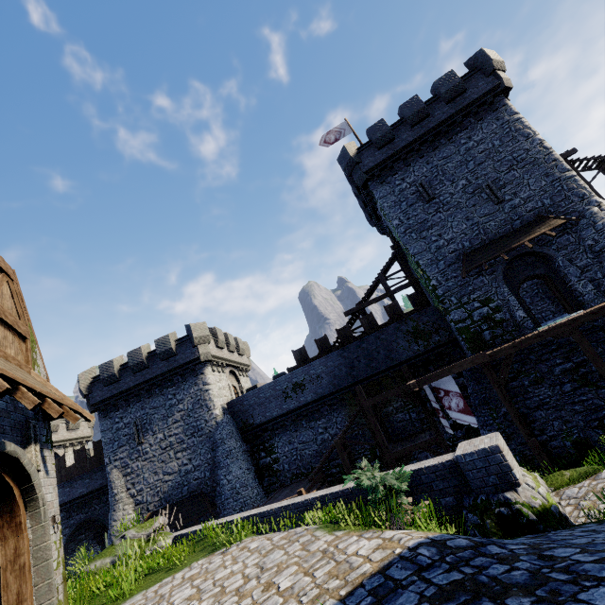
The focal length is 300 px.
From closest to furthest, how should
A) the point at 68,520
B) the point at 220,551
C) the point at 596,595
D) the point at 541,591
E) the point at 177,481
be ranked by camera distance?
the point at 596,595 → the point at 541,591 → the point at 220,551 → the point at 177,481 → the point at 68,520

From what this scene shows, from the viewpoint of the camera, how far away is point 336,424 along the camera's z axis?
2189cm

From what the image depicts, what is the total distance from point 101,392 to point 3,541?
2071 centimetres

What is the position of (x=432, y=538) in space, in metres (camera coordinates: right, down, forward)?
(1.89, 3.43, 4.39)

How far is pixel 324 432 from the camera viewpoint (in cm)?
2203

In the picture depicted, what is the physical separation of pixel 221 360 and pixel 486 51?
29356mm

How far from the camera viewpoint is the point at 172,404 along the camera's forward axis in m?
23.7

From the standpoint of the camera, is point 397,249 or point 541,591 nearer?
point 541,591

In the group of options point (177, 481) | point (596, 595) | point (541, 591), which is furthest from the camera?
point (177, 481)

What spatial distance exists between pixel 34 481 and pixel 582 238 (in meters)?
24.7

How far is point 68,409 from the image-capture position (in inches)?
316

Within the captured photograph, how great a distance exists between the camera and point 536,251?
17359mm

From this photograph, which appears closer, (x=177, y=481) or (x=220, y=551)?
(x=220, y=551)

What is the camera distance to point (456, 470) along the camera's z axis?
7180mm

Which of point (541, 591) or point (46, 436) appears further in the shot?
point (46, 436)

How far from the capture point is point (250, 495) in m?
20.5

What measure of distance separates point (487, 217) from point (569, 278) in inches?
216

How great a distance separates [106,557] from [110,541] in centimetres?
1373

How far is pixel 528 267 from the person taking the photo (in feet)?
59.3

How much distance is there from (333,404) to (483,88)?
23517mm

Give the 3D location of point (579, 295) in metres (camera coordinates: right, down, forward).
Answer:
(15.15, -0.39, 16.52)

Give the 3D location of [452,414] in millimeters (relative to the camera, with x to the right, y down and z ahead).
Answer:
(7592, 5676, 15328)

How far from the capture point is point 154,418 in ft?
77.4
